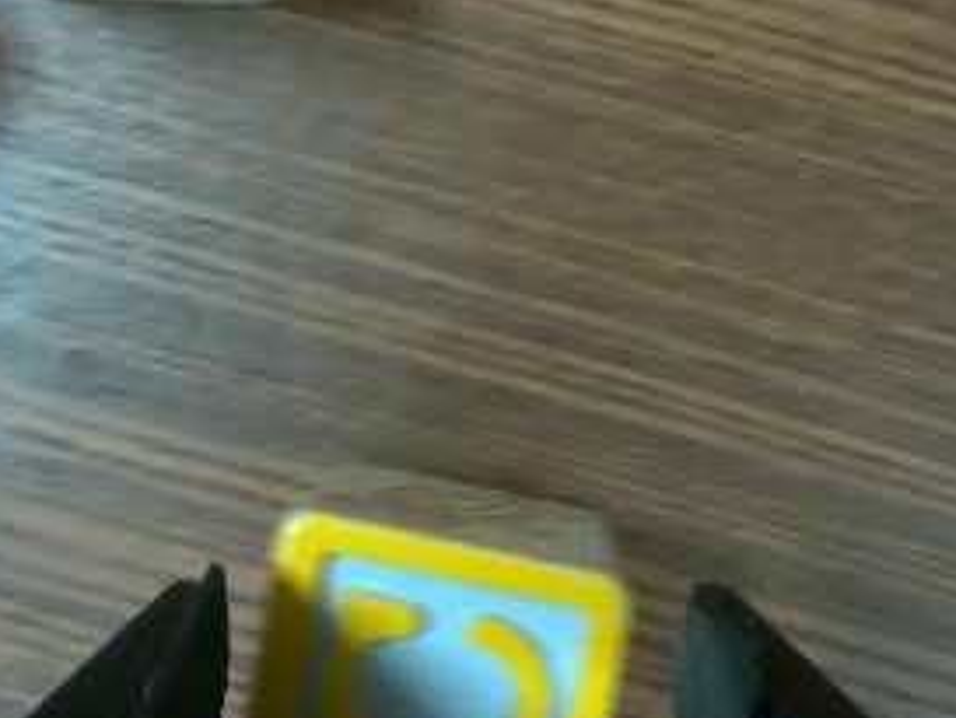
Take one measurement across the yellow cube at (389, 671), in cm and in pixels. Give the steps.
Physical size: about 2.8 cm
Endpoints: (263, 654), (610, 703)
Size in pixels = sqrt((610 - 263)^2 + (703 - 654)^2) = 350 px
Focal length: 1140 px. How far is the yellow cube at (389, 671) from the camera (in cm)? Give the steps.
Distance from the camera = focal length * physical size / size in pixels = 1140 * 2.8 / 350 = 9.1 cm
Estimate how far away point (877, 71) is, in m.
0.124
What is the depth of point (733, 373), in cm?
12.3
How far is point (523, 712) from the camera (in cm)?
9.0
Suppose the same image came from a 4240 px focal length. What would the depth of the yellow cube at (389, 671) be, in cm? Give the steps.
Distance from the camera = focal length * physical size / size in pixels = 4240 * 2.8 / 350 = 33.9 cm
